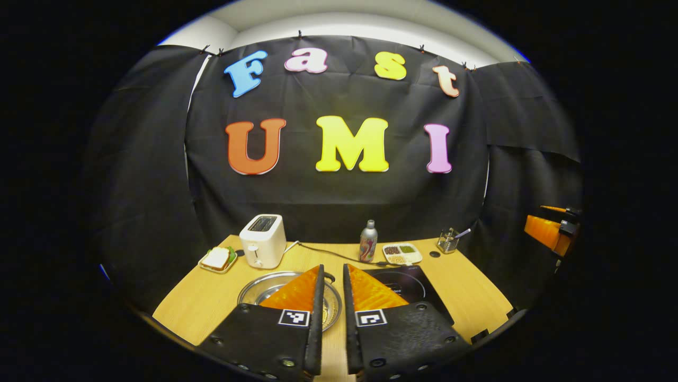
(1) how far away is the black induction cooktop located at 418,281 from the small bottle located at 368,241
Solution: 0.241 meters
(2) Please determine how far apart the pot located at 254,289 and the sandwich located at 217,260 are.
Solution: 0.231 meters
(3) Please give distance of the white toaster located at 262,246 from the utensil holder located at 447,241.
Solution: 0.719 meters
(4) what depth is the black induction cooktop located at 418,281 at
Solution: 0.403 meters
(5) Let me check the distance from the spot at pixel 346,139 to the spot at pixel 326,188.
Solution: 0.268 meters
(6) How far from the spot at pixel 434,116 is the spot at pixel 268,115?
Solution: 0.841 meters
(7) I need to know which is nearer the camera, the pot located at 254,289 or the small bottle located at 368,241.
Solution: the pot
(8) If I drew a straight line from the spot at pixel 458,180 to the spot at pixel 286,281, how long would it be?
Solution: 1.009 meters
